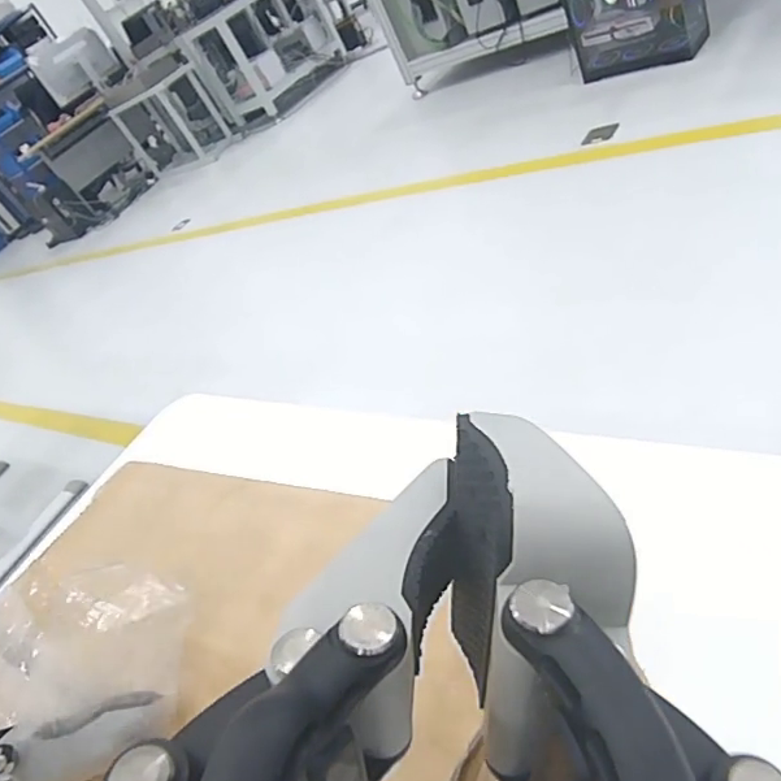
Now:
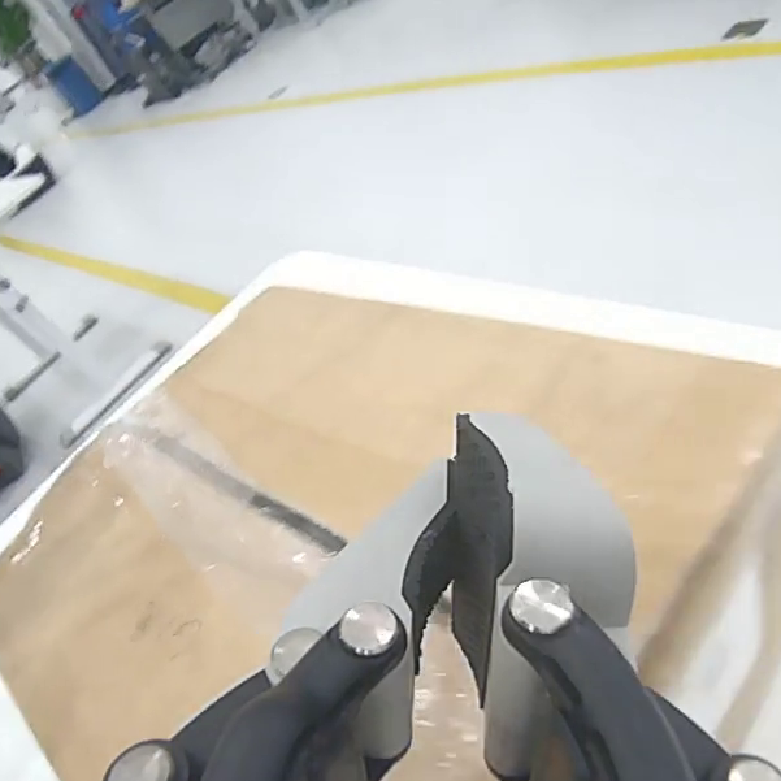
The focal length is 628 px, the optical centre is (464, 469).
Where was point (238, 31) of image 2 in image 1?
[139, 170]
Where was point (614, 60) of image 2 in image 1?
[491, 170]
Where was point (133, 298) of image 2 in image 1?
[44, 439]
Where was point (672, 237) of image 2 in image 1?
[560, 326]
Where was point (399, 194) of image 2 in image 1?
[304, 311]
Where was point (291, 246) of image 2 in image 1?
[202, 371]
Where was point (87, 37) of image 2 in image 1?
out of view
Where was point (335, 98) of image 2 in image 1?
[237, 225]
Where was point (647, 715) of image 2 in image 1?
on the gripper
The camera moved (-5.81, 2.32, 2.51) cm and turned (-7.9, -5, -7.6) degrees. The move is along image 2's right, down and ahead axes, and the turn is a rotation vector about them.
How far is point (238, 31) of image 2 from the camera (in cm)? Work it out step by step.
Match in image 1: (139, 170)
Lens distortion: too large to triangulate
Depth ≈ 436.3 cm
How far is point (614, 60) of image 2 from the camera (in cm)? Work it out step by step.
Match in image 1: (491, 170)
Lens distortion: too large to triangulate
Depth ≈ 210.8 cm
